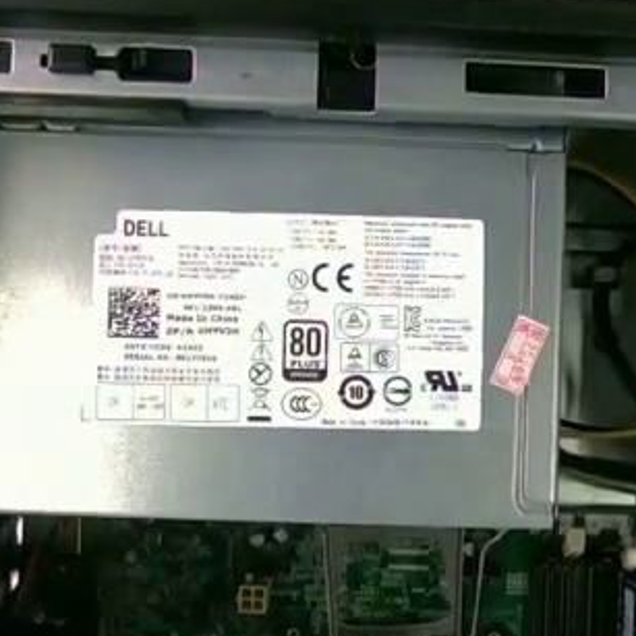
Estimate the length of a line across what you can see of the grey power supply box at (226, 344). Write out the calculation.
Real size ≈ 7.9 cm
Edges: (220, 519), (234, 122)
Size in the image = sqrt((234 - 220)^2 + (519 - 122)^2) = 397 px
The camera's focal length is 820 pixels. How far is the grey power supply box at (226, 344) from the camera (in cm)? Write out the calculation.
Distance = focal length * real size / size in the image = 820 * 7.9 / 397 = 16.3 cm
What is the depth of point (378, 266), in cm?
16.4
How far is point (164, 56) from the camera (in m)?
0.153
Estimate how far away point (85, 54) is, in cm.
15.1
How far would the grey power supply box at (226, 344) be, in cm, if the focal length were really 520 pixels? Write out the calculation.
Distance = focal length * real size / size in the image = 520 * 7.9 / 397 = 10.3 cm
